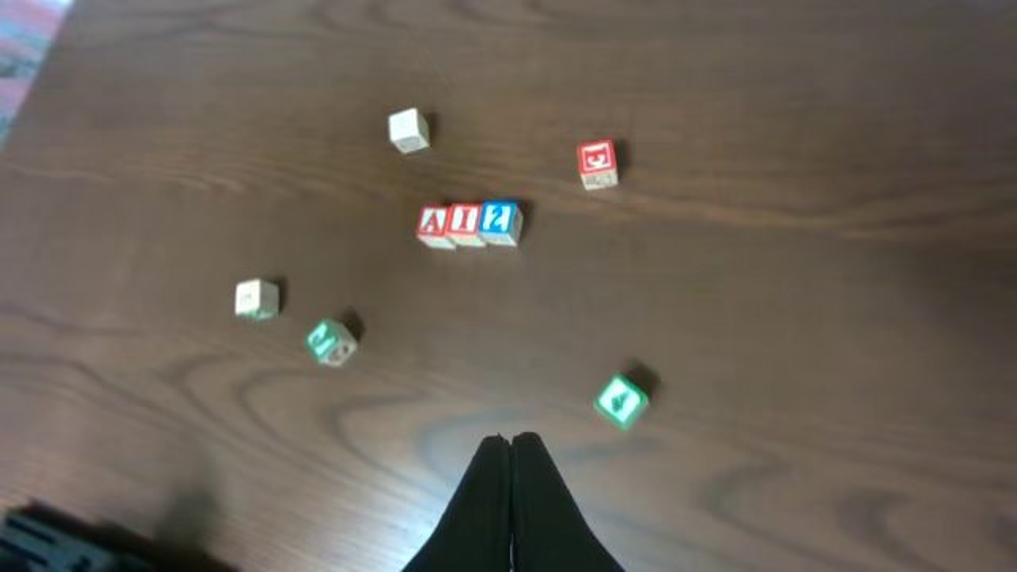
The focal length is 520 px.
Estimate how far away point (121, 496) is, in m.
0.529
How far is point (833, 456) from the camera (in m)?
0.355
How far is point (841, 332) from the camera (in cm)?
37.5
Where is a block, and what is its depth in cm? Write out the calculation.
Pixel: (598, 161)
Opposite edges: (593, 141), (601, 188)
Size in the image = sqrt((601 - 593)^2 + (188 - 141)^2) = 48 px
Actual size: about 4.1 cm
Distance from the camera = focal length * actual size / size in the image = 520 * 4.1 / 48 = 44.4 cm
